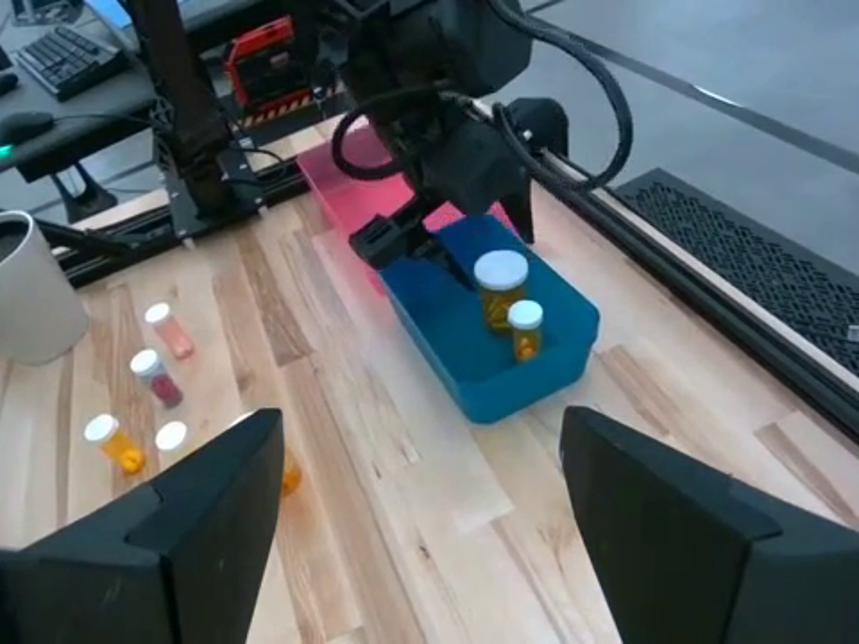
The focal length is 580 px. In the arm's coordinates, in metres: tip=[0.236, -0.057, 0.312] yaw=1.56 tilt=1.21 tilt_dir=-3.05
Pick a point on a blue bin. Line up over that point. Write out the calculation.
Blue bin: pixel (494, 385)
Where the gripper would land: below the image
Offset right in the image ≈ 0.027 m
Offset up in the image ≈ 0.227 m
Image right, in the arm's axes = (cos(yaw), sin(yaw)) = (cos(1.56), sin(1.56)) = (0.011, 1.000)
Image up, in the arm's axes = (-sin(yaw), cos(yaw)) = (-1.000, 0.011)
Move = offset right × image right + offset up × image up = 0.027 × (0.011, 1.000) + 0.227 × (-1.000, 0.011) = (-0.227, 0.029) m
New position = tip + move = (0.236, -0.057) + (-0.227, 0.029) = (0.009, -0.028) m
Length of the move = √((-0.227)² + 0.029²) = 0.229 m
Lined up before the move (within 0.02 m)? 0.229 ≥ 0.02, so no
